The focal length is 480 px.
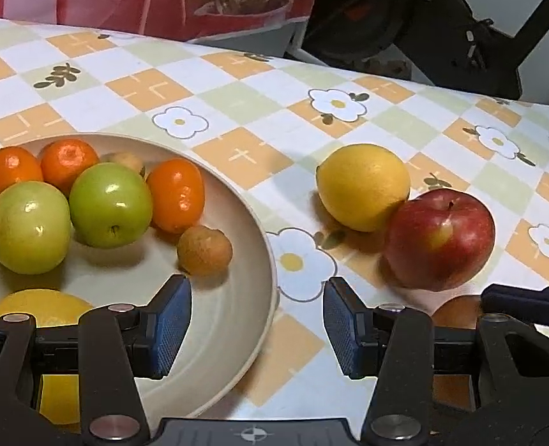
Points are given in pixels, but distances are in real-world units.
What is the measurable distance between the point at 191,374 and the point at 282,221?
0.418ft

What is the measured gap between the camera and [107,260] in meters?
0.249

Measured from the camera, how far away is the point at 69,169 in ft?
0.838

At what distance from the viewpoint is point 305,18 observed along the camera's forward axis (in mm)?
1326

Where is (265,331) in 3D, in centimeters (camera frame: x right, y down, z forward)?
(-0.4, 5.1, 22.0)

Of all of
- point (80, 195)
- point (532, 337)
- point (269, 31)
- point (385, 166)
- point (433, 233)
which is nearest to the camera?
point (532, 337)

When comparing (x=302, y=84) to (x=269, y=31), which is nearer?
(x=302, y=84)

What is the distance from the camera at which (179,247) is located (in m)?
0.249

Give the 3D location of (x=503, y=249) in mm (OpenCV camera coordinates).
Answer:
(177, 24, 340)

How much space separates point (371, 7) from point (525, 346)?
1.380m

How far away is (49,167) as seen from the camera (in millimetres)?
253

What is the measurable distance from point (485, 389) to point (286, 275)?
8.08 inches

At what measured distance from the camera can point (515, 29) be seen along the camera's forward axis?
1.263 metres

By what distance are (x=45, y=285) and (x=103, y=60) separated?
0.252 metres

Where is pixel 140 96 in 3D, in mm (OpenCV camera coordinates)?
(-109, -102, 370)

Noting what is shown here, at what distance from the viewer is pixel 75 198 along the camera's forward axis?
228 millimetres

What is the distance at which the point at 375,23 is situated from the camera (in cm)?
130.1

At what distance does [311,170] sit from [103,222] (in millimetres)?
172

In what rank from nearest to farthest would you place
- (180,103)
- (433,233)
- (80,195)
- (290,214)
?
(80,195)
(433,233)
(290,214)
(180,103)

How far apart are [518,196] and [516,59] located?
899mm

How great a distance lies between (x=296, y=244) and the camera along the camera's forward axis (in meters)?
0.298

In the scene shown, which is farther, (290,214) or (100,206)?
(290,214)

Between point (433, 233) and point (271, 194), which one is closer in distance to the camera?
point (433, 233)
